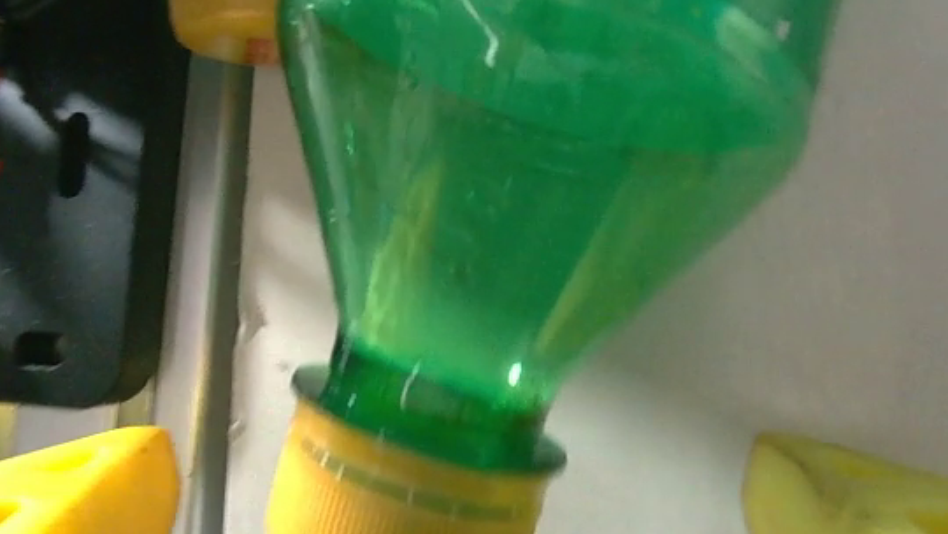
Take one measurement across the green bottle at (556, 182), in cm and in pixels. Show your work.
Physical size: about 4.7 cm
Endpoints: (296, 113), (728, 229)
Size in the image = sqrt((728 - 296)^2 + (229 - 113)^2) = 447 px
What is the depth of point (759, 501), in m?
0.091
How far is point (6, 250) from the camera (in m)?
0.125
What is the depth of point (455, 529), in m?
0.067
